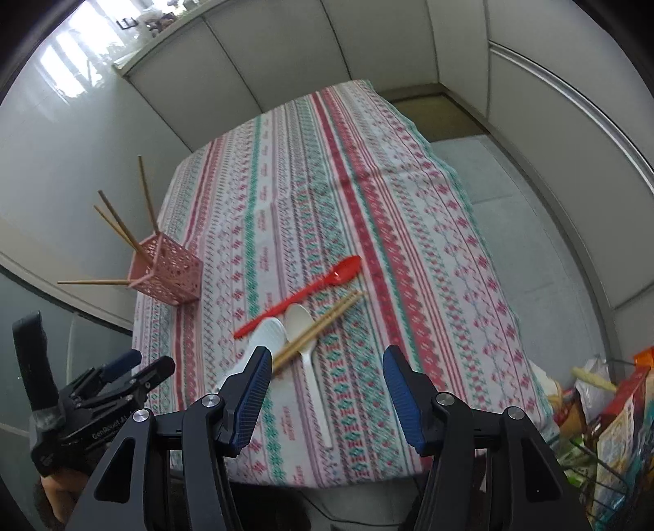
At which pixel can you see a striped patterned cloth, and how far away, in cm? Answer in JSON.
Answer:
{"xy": [327, 184], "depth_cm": 35.7}

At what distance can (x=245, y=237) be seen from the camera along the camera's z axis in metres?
0.376

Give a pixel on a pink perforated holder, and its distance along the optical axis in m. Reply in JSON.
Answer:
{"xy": [168, 274], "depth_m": 0.302}

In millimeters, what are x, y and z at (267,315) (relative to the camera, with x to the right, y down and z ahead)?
(-77, 35, 309)

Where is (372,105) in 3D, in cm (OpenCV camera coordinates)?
(9.2, -38.8, 42.9)

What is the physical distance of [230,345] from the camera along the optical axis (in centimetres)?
31.3

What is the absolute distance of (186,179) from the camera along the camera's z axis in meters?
0.549

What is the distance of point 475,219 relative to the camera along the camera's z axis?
0.289 metres

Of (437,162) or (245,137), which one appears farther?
(245,137)

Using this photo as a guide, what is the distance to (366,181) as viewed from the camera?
345 mm

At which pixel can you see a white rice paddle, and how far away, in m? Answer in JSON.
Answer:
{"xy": [268, 333], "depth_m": 0.294}

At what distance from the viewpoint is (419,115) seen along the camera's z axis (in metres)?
0.844

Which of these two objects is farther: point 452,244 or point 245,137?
point 245,137

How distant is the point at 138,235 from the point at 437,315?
859 mm

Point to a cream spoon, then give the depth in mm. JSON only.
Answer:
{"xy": [307, 347], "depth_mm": 272}

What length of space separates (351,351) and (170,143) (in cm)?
115.9

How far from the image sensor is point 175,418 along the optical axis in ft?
0.222

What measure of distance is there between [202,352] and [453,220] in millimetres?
383

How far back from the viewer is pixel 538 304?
47.2 cm

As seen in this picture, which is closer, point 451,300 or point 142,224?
point 451,300

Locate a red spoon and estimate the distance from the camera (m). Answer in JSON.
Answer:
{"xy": [303, 292], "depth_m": 0.306}

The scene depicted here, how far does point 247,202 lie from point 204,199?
0.140 m
